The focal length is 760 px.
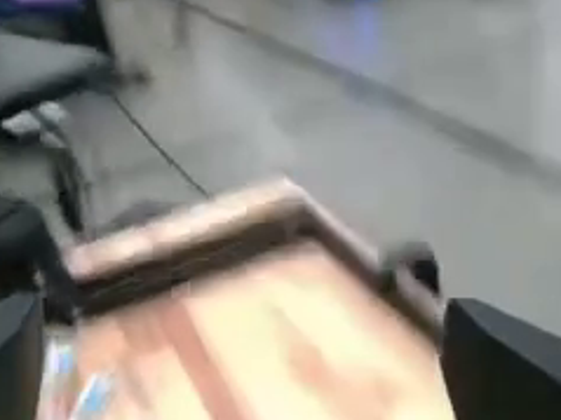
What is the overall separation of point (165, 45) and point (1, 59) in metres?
3.57

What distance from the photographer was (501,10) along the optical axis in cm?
453.7

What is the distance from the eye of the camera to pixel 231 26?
5.09 m

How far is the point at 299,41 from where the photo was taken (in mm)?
4608

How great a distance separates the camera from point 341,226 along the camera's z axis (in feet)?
3.21

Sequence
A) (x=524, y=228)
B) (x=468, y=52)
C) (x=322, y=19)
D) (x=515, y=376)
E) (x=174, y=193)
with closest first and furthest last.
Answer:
(x=515, y=376)
(x=524, y=228)
(x=174, y=193)
(x=468, y=52)
(x=322, y=19)

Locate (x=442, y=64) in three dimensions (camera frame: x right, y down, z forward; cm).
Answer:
(79.1, -73.0, 394.6)

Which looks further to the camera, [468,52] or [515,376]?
[468,52]

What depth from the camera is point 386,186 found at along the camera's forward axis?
293.7cm

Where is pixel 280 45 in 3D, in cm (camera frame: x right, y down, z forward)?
(-1.5, -98.4, 458.5)

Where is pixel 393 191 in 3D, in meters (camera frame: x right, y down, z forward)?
(0.402, -0.071, 2.897)

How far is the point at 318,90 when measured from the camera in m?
3.88

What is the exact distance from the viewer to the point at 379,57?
13.641 ft

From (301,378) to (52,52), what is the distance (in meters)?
0.95

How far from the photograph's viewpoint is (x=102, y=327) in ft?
2.88

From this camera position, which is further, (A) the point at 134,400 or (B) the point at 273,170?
(B) the point at 273,170

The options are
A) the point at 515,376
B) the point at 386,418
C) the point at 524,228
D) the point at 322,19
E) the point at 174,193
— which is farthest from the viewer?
the point at 322,19

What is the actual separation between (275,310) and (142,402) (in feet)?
0.62

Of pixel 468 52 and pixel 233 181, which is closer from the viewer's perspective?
pixel 233 181

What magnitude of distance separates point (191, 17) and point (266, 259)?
474.2cm

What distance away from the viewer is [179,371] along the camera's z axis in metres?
0.79

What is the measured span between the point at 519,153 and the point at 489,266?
765mm

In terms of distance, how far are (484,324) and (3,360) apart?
5.8cm
